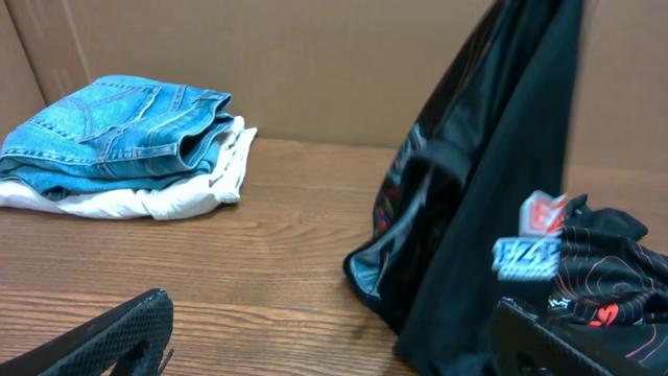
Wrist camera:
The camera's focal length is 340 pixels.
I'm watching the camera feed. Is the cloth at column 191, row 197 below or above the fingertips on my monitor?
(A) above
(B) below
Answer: A
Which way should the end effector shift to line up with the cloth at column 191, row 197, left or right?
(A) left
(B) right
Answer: A
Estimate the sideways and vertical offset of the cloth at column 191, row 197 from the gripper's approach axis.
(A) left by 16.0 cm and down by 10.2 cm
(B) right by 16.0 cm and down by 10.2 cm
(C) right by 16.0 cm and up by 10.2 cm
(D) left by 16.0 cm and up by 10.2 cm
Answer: A
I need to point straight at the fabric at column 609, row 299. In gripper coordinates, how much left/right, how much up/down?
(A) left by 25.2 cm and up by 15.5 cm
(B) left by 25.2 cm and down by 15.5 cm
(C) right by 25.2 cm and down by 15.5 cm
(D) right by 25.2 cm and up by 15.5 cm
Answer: C
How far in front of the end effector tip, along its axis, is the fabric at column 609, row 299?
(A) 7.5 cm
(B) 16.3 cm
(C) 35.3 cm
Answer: B
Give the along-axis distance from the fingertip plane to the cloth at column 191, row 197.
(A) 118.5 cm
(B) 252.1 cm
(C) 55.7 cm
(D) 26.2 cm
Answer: D
